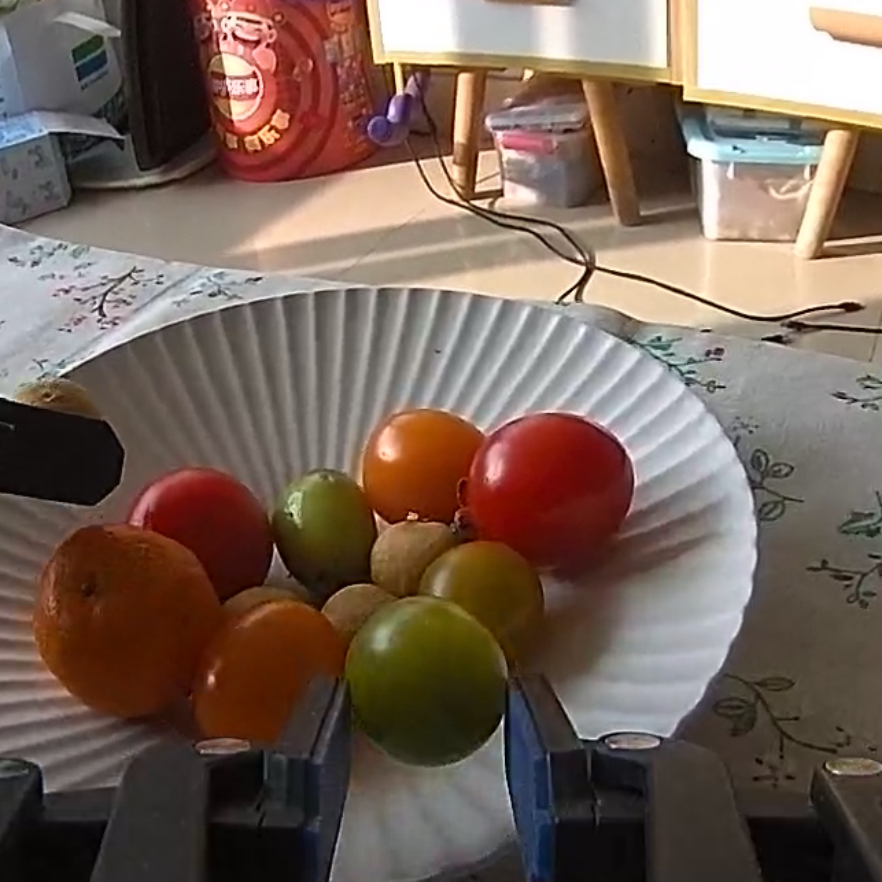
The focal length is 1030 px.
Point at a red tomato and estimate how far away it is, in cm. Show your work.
Pixel: (550, 487)
Opposite edges: (480, 451), (621, 522)
Span in pixels = √((621 - 480)² + (522 - 451)²) = 158 px
True span ≈ 3.5 cm
Depth = focal length · true span / span in pixels = 1030 · 3.5 / 158 = 22.8 cm
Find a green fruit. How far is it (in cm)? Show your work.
Pixel: (428, 672)
Opposite edges: (425, 597), (425, 766)
Span in pixels = 766 - 597 = 169 px
True span ≈ 2.3 cm
Depth = focal length · true span / span in pixels = 1030 · 2.3 / 169 = 14.0 cm
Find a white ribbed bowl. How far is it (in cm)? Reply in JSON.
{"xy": [268, 394], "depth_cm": 29.7}
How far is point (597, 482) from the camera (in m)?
0.217
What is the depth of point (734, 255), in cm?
108.9
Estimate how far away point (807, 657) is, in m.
0.229
